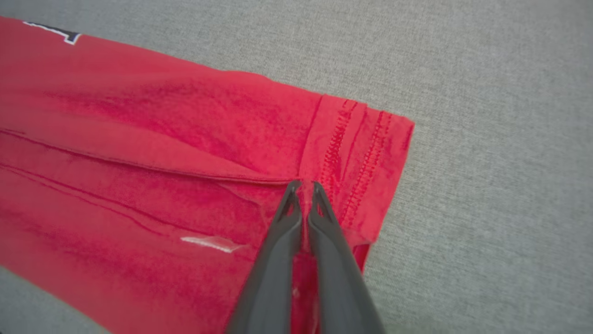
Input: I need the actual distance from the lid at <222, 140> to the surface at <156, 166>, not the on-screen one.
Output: I don't see the lid anywhere in the frame.
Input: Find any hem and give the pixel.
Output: <361, 153>
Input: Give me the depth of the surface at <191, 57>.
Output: 15.2 centimetres
